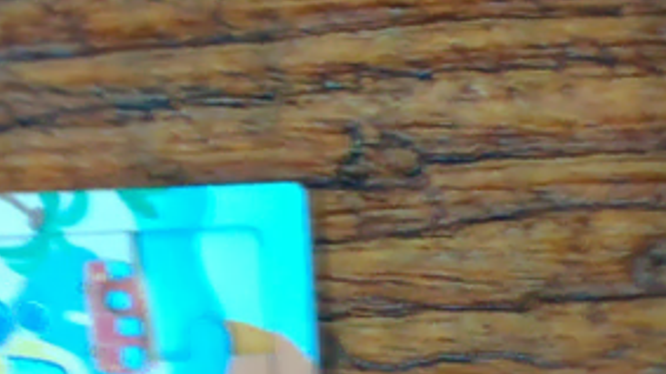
Operator: Using depth, how far is the spot at x=420, y=48 from the spot at x=610, y=55?
Robot: The distance is about 2.3in.
Operator: what depth is the spot at x=610, y=55 at
Robot: Around 12.5in.
Operator: Looking at this photo, what's the depth of the spot at x=45, y=175?
Robot: Maybe 13.6in.
Operator: Estimate how far from the lens the spot at x=410, y=139 is.
Robot: Close to 12.9in.
